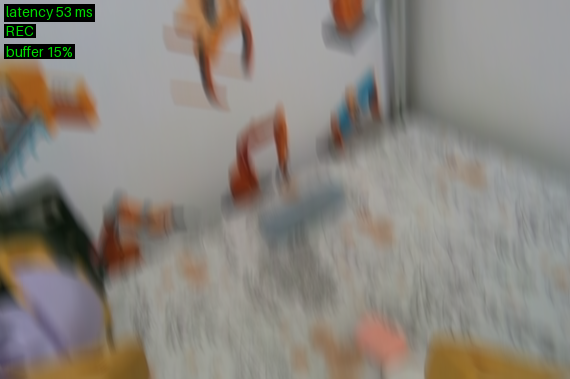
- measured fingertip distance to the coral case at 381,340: 38 cm.
